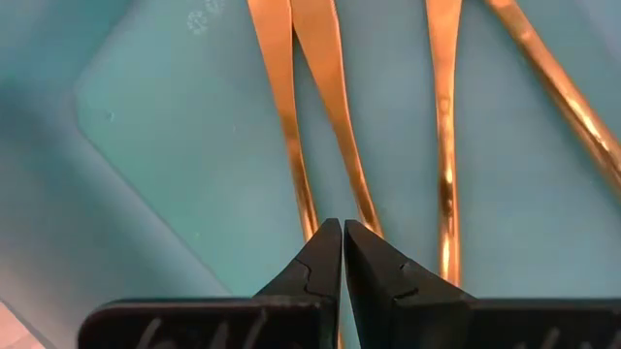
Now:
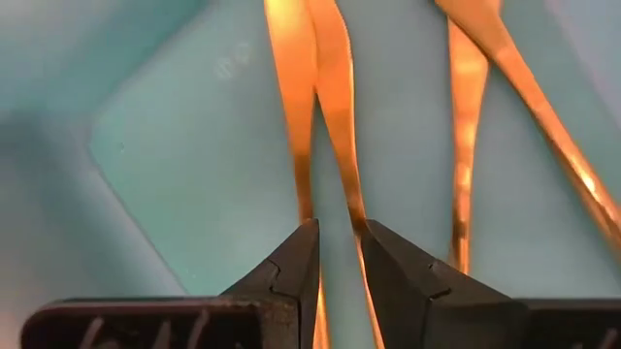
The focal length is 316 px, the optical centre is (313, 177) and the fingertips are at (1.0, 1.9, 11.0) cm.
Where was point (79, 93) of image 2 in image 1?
[56, 62]
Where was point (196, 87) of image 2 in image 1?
[172, 45]
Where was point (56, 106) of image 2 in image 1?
[37, 77]
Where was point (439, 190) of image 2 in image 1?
[424, 139]
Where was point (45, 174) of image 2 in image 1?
[39, 150]
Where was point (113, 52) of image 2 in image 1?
[83, 16]
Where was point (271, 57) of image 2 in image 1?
[244, 2]
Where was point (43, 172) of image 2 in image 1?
[37, 147]
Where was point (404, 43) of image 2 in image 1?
out of view
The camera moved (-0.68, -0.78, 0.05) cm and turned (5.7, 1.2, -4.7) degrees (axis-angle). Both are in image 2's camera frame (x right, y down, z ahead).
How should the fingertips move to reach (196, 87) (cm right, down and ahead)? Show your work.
Same point in image 1: (172, 45)
Lens distortion: small, but the shift is too small to rely on once the turn is undone
Estimated depth ≈ 12.0 cm
Right of the camera = (x - centre x) × depth / focal length = (196 - 313) × 12.0 / 316 = -4.4 cm
Down from the camera = (y - centre y) × depth / focal length = (87 - 177) × 12.0 / 316 = -3.4 cm
From the fingertips = (right, down, depth) - fingertips = (-4.4, -3.4, 12.0) - (1.0, 1.9, 11.0) = (-5.4, -5.3, 1.0) cm
Between the fingers? no
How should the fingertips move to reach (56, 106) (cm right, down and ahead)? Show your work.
Same point in image 1: (37, 77)
Lens distortion: small
Without the rotation = (37, 77) rotated by (-5.7, -1.2, 4.7) degrees = (41, 87)
Shift in y = 87 - 106 = -19 px
Pixels from centre = 87 - 177 = -90 px
Depth = (focal length × move down - pixels from centre × move ahead) / shift = (316 × (-0.78) - (-90) × 0.05) / (-19) = (-246.48 - (-4.5)) / (-19) = -241.98 / (-19) = 12.7 cm
Right of the camera ≈ -10.5 cm
Down from the camera ≈ -2.9 cm
From the fingertips = (right, down, depth) - fingertips = (-10.5, -2.9, 12.7) - (1.0, 1.9, 11.0) = (-11.5, -4.8, 1.7) cm
Between the fingers? no
